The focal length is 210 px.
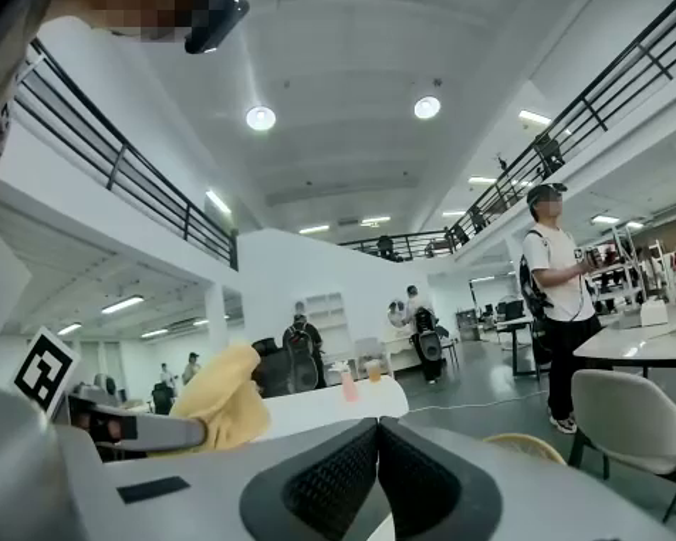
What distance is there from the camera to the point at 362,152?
561.6 cm

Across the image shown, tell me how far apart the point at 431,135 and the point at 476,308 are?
528.4cm

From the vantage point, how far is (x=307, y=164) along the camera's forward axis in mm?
5733

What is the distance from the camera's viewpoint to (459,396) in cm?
199.7

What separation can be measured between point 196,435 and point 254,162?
6.36 metres

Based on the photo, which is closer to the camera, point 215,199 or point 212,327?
point 212,327

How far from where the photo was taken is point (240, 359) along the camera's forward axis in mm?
214

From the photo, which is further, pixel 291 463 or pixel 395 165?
pixel 395 165

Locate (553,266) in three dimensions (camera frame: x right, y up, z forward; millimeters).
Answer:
(1300, 85, 921)

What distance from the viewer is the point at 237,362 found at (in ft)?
0.69

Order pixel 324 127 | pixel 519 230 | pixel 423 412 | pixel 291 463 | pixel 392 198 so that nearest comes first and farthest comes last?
pixel 291 463 → pixel 423 412 → pixel 519 230 → pixel 324 127 → pixel 392 198

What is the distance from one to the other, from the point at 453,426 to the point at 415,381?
184.0 cm

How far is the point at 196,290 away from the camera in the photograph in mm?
4125

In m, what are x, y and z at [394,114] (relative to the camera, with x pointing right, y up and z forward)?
(1.186, 3.841, 4.617)

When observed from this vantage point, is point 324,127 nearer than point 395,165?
Yes

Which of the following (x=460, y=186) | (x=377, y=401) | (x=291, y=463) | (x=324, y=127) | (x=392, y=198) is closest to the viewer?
(x=291, y=463)

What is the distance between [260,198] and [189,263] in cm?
405.1

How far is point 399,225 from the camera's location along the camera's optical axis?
8081 mm

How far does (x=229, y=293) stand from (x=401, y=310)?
3561 millimetres

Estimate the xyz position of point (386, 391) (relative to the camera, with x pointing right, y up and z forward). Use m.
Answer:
(0.201, -0.523, 0.812)

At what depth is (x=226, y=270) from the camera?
4053 mm

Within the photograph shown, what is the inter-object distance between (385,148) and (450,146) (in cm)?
186.3

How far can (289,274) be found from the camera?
14.243 feet
